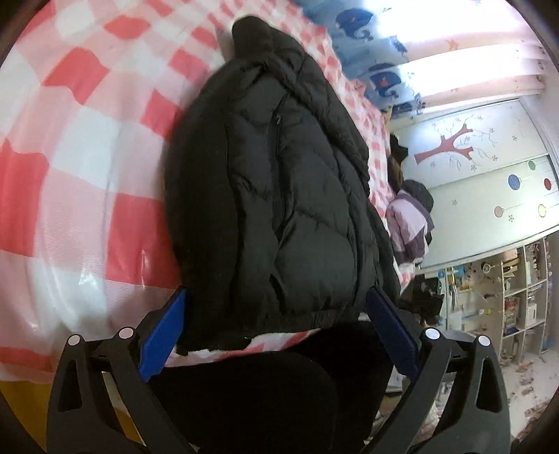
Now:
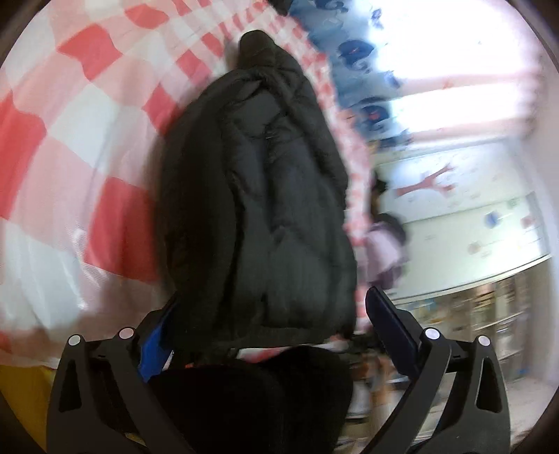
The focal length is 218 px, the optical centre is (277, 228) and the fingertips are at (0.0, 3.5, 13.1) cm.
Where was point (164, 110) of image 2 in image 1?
[165, 115]
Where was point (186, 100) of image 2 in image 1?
[186, 100]
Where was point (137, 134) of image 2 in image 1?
[142, 145]
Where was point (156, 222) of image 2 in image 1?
[169, 232]
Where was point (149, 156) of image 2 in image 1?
[158, 166]
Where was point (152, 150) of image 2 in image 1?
[160, 158]
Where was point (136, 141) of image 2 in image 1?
[143, 153]
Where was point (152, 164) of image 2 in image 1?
[162, 173]
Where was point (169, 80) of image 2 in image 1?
[165, 85]
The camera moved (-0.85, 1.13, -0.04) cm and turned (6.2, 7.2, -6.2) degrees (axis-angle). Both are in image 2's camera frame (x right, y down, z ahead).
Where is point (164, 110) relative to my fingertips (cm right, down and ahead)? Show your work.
Same point in image 1: (165, 115)
Lens distortion: too large to triangulate
Depth by eye ≈ 16.4 cm
Right of the camera ≈ -10.8 cm
Down from the camera ≈ -11.2 cm
From the fingertips = (right, down, depth) - fingertips = (-10.8, -11.2, 16.4) - (0.0, 3.5, 13.1) = (-10.8, -14.7, 3.3) cm
If I closed now, would that point be between the fingertips? no
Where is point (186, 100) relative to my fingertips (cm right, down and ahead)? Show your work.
Same point in image 1: (186, 100)
Lens distortion: too large to triangulate
Depth by eye ≈ 19.2 cm
Right of the camera ≈ -10.0 cm
Down from the camera ≈ -14.0 cm
From the fingertips = (right, down, depth) - fingertips = (-10.0, -14.0, 19.2) - (0.0, 3.5, 13.1) = (-10.0, -17.5, 6.1) cm
If I closed now, would that point be between the fingertips? no
